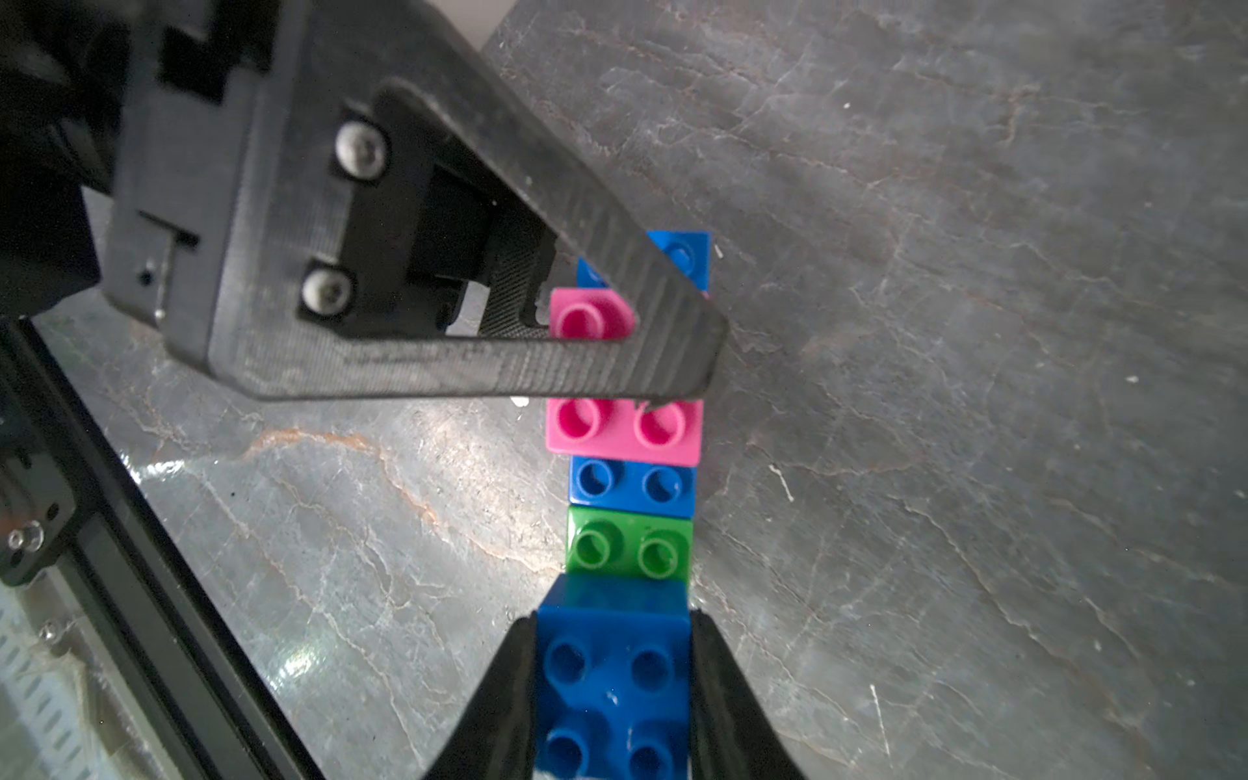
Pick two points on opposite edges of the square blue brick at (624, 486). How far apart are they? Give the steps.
Actual span ≈ 2.8 cm
Opposite edges: (569, 480), (694, 494)
Apparent span = √((694 − 569)² + (494 − 480)²) = 126 px
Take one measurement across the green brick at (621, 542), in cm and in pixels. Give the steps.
Actual span ≈ 2.8 cm
Opposite edges: (567, 538), (690, 549)
Apparent span = √((690 − 567)² + (549 − 538)²) = 123 px
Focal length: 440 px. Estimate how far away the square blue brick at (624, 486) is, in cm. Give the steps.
Depth = focal length × actual span ÷ apparent span = 440 × 2.8 ÷ 126 = 9.8 cm
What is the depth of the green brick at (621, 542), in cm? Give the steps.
Depth = focal length × actual span ÷ apparent span = 440 × 2.8 ÷ 123 = 10.0 cm
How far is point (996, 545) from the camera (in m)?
0.16
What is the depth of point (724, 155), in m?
0.18
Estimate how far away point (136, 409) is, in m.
0.24
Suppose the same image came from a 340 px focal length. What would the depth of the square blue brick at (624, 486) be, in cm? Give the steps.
Depth = focal length × actual span ÷ apparent span = 340 × 2.8 ÷ 126 = 7.6 cm
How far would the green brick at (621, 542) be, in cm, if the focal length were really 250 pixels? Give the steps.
Depth = focal length × actual span ÷ apparent span = 250 × 2.8 ÷ 123 = 5.7 cm
